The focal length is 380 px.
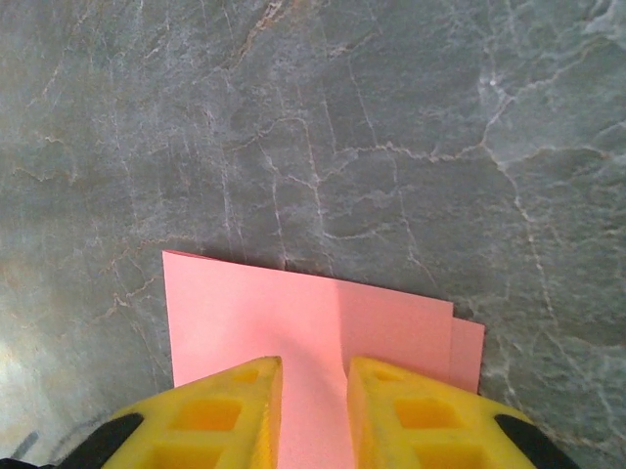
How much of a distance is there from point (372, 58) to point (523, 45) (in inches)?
1.20

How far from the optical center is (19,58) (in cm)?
21.9

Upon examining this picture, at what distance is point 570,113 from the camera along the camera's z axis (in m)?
0.063

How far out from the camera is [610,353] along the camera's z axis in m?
0.063

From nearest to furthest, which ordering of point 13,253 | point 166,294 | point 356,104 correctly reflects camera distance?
point 356,104, point 166,294, point 13,253

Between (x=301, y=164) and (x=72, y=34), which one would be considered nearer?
(x=301, y=164)

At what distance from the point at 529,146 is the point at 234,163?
7.8 cm

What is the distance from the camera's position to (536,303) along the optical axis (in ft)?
0.225

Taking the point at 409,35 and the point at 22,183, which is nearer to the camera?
the point at 409,35

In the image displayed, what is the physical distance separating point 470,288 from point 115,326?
16.0cm

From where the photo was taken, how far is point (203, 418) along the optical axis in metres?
0.072

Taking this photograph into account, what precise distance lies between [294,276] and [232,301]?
28 millimetres

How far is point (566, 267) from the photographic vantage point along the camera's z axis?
2.57 inches

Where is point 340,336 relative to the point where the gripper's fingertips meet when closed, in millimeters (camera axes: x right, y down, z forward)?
(6, -9, 1)

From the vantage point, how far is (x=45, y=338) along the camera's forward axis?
9.27 inches

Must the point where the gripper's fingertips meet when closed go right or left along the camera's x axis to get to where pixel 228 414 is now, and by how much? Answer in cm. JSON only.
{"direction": "left", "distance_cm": 1.7}

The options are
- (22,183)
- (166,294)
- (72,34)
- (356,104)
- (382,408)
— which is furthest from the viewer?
(22,183)

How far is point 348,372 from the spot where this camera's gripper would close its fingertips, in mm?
8

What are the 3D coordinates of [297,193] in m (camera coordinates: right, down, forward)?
(-0.005, -0.010, 0.100)

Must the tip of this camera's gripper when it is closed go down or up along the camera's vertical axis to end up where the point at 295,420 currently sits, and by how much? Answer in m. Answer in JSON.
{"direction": "down", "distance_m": 0.018}

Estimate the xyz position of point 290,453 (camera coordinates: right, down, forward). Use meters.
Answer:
(-0.008, 0.065, 0.111)

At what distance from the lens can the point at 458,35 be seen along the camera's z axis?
73mm

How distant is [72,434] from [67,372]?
3.7cm

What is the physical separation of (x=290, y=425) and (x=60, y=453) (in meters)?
0.216

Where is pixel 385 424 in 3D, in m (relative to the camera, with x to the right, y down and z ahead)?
(0.011, 0.031, 0.061)

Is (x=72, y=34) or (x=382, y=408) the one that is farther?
(x=72, y=34)

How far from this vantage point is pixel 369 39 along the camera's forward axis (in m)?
0.084
